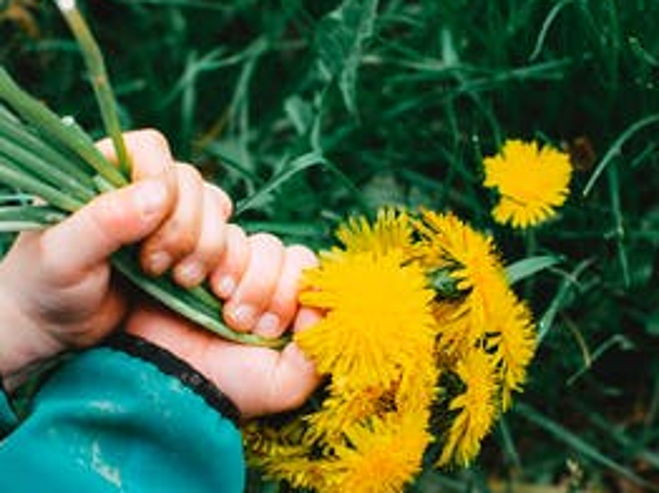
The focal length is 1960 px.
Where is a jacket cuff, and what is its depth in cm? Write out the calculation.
Position in the image: (174, 371)
Endpoints: (111, 335), (240, 413)
Size in pixels = √((240 - 111)² + (413 - 335)²) = 151 px
Real size ≈ 5.0 cm
Distance = focal length × real size / size in pixels = 1960 × 5.0 / 151 = 64.9 cm
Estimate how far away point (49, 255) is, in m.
0.630
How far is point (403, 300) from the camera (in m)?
0.621
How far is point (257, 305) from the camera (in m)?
0.649
